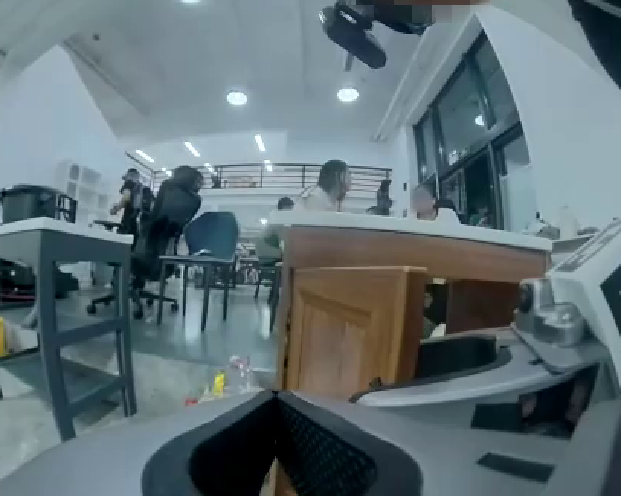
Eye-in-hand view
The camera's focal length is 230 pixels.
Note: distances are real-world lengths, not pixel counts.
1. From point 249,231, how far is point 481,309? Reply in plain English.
approx 5.52 m
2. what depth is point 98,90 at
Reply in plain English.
Approximately 3.06 m.
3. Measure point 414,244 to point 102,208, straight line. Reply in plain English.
Roughly 4.30 m in a straight line.
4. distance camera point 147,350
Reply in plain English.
It's roughly 0.76 m from the lens.
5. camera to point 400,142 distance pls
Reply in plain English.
The camera is 5.62 m from point 400,142.
